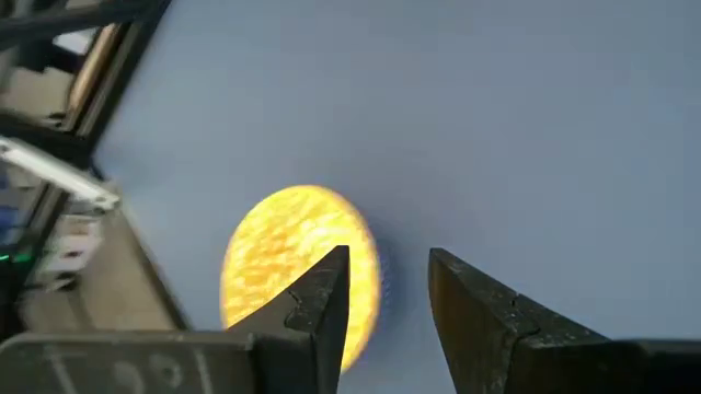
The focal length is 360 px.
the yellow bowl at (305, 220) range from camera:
233 mm
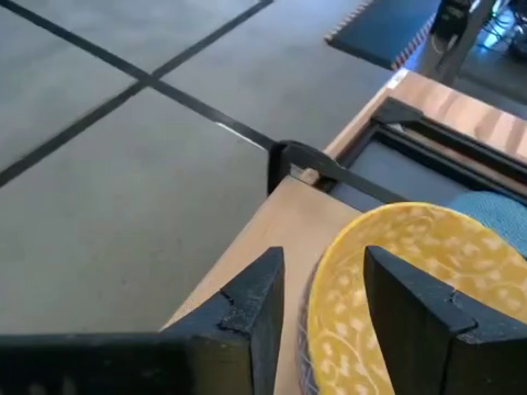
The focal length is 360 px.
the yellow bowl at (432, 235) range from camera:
184 mm
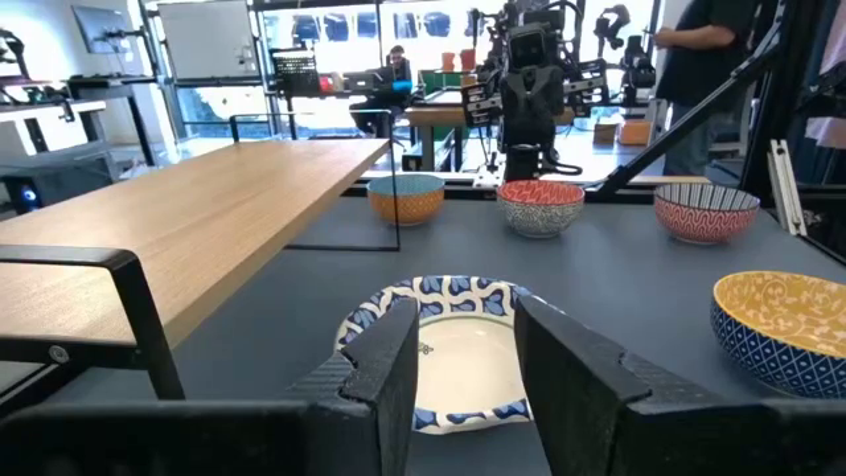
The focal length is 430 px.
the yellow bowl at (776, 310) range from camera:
369 mm
